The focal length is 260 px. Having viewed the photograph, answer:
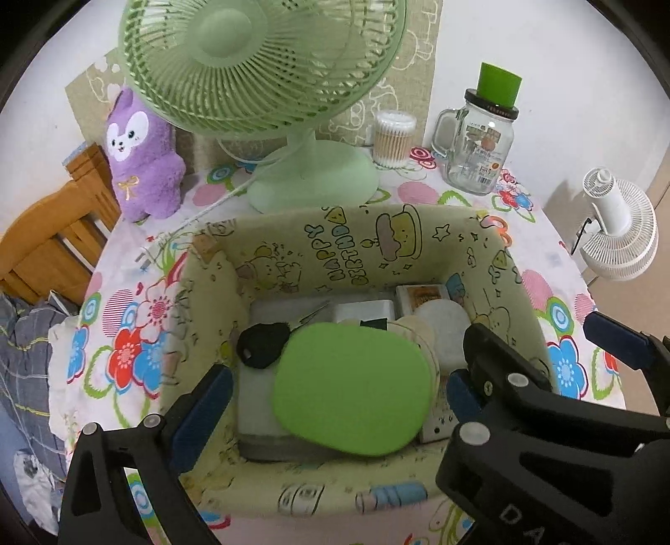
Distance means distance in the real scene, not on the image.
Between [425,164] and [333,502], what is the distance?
1.346ft

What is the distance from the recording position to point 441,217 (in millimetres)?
153

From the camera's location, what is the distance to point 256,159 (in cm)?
33.5

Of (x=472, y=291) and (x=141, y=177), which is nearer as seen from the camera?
(x=472, y=291)

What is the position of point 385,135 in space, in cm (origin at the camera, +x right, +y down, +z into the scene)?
(6.4, -21.3, 29.7)

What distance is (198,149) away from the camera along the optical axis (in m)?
0.328

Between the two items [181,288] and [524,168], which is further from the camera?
[524,168]

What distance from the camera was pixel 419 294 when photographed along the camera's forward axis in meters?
0.197

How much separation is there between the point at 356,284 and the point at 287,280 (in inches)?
2.07

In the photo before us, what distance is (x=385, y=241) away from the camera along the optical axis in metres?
0.167

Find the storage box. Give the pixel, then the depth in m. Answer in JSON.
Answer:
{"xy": [267, 247], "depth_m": 0.164}

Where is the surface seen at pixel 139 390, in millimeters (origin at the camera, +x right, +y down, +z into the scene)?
(-193, 94, 182)

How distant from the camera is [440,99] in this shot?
30.7cm

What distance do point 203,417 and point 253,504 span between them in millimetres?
40

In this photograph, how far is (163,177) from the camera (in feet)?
0.862

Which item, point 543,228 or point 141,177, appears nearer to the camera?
point 141,177

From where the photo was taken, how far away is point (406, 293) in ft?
0.647

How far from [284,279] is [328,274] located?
33mm
